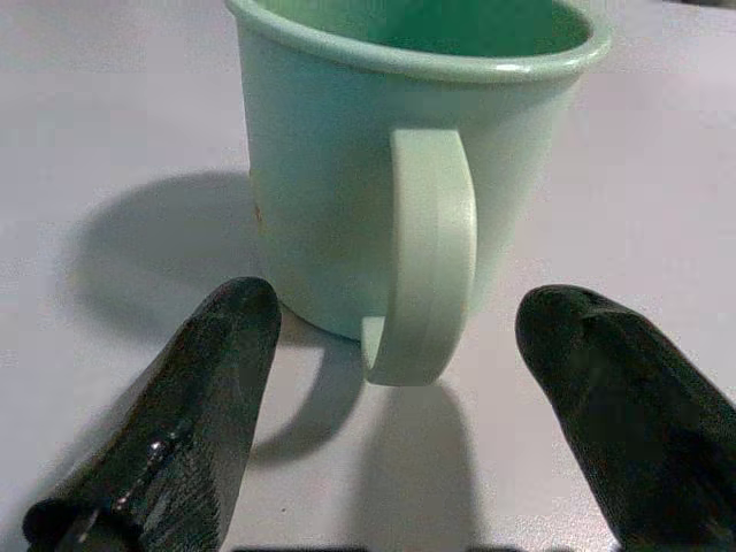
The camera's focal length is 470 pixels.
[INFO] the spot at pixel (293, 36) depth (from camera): 3.1 in
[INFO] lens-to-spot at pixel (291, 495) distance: 4.0 in
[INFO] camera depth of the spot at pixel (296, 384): 4.8 in
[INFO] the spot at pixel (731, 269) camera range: 6.7 in
